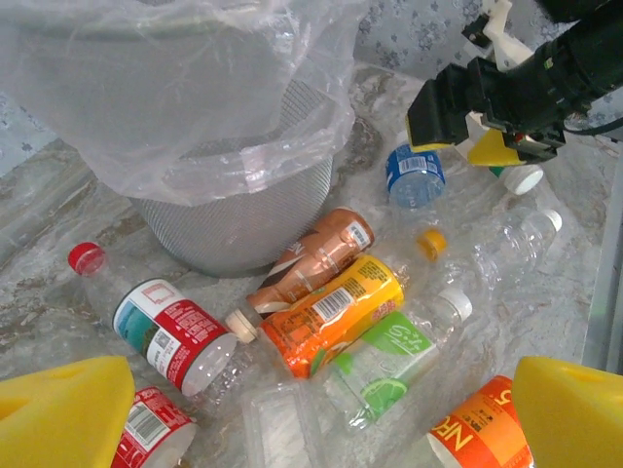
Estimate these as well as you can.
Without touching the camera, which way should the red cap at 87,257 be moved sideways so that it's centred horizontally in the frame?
Right.
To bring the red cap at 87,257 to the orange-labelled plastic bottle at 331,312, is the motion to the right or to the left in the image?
Right.
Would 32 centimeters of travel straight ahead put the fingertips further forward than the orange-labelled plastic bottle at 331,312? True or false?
True.
